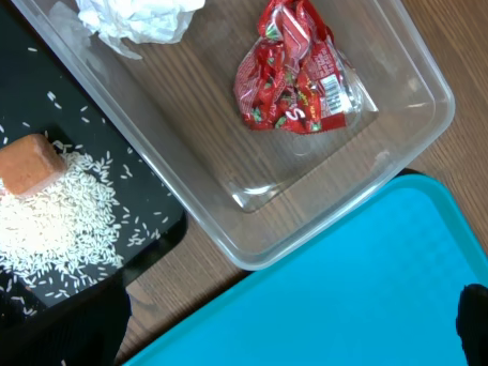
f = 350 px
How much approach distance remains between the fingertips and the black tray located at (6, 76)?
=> 207 millimetres
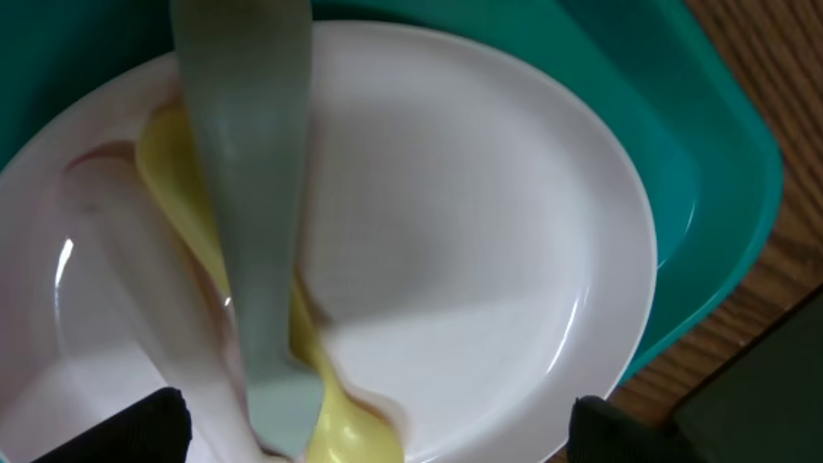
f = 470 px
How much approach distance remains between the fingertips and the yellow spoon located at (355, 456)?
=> 45 millimetres
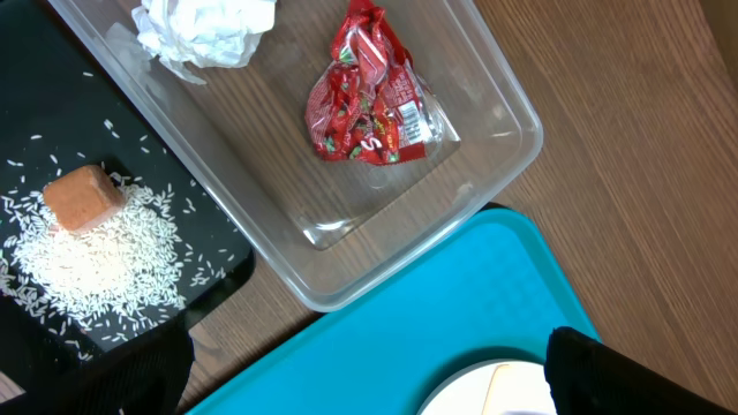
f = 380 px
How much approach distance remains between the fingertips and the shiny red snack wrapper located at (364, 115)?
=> 219 millimetres
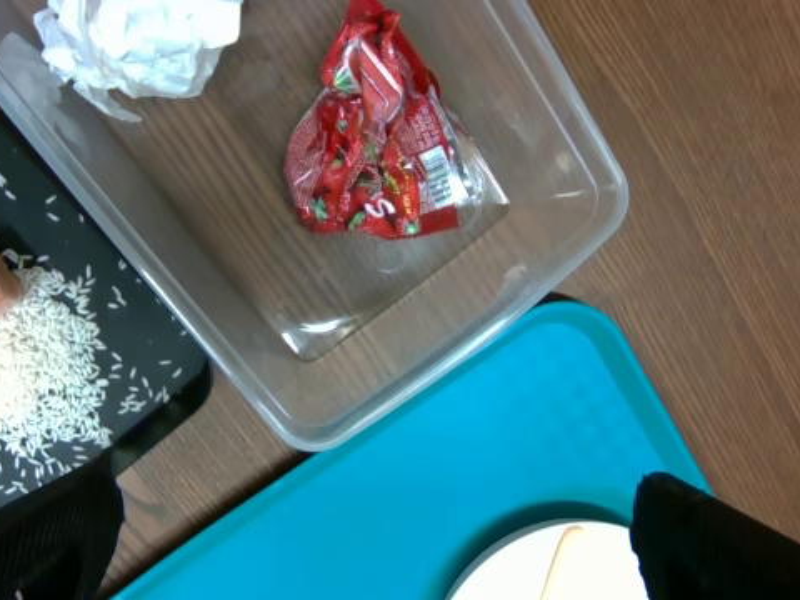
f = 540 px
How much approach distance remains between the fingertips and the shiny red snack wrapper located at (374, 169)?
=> 218 millimetres
